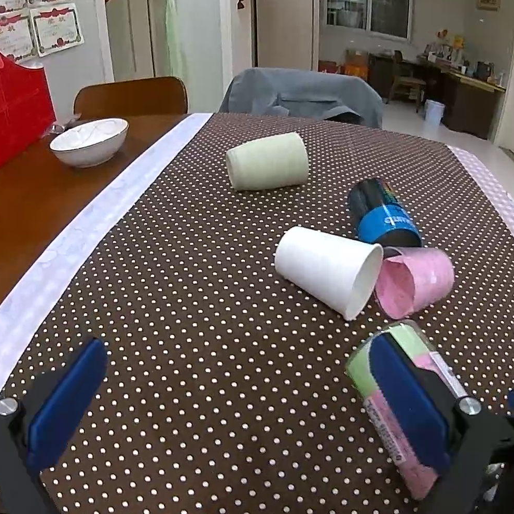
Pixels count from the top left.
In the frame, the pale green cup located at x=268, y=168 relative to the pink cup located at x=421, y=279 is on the left.
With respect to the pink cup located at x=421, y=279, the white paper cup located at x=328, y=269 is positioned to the left in the frame.
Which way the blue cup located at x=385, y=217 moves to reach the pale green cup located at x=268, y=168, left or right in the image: left.
